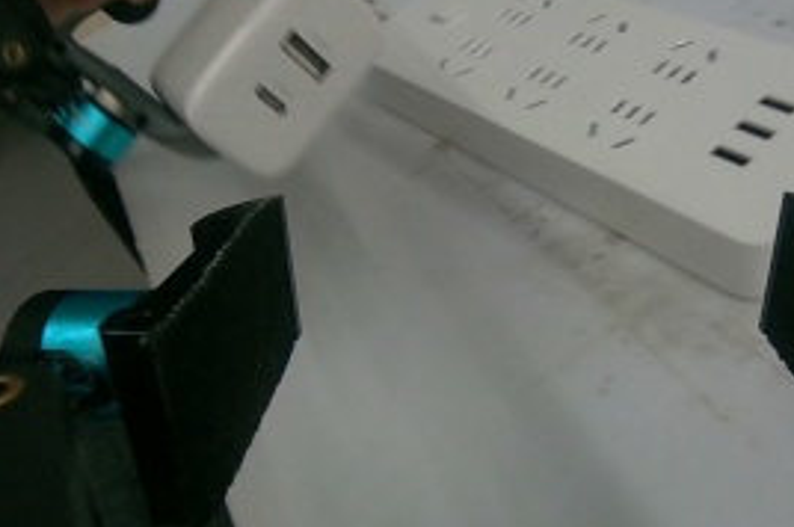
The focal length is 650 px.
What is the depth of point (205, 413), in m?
0.081
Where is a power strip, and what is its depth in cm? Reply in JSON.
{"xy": [653, 113], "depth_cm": 22.9}
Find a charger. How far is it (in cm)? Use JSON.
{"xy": [265, 63], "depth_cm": 14.9}
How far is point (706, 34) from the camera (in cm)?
24.7
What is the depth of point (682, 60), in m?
0.241
